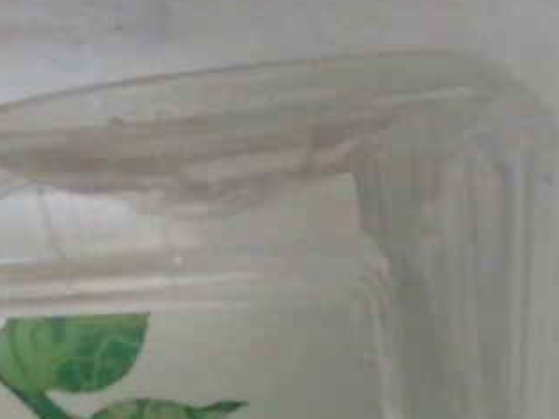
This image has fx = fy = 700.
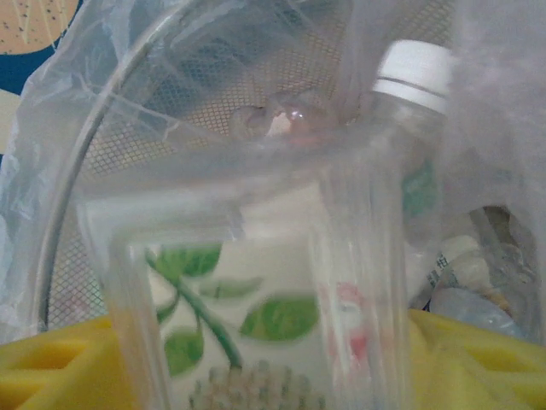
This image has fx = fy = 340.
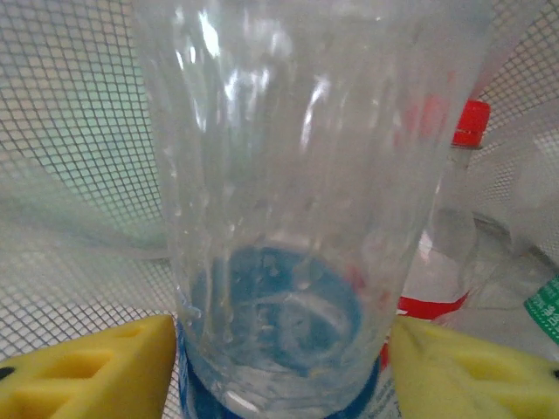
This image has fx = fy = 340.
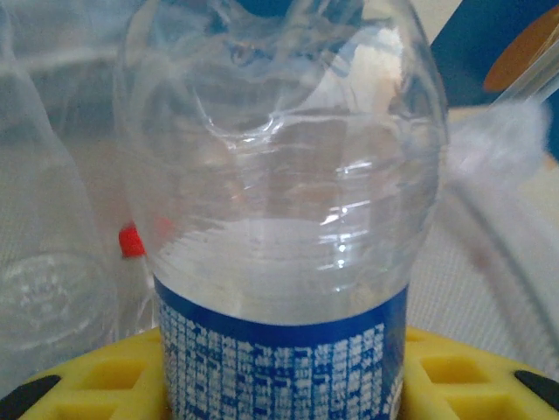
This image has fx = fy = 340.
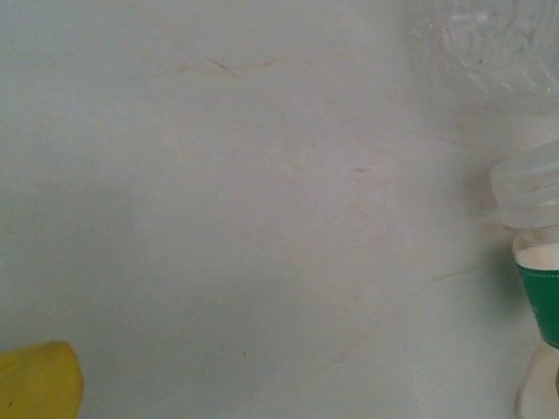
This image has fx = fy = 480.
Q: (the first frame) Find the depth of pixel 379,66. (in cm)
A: Around 12.4 centimeters.
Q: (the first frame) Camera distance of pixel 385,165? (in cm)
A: Approximately 12.6 centimeters.
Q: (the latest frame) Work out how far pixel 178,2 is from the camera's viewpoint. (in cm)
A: The camera is 12.7 centimeters from pixel 178,2.
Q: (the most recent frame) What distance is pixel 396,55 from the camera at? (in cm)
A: Its depth is about 15.3 centimeters.
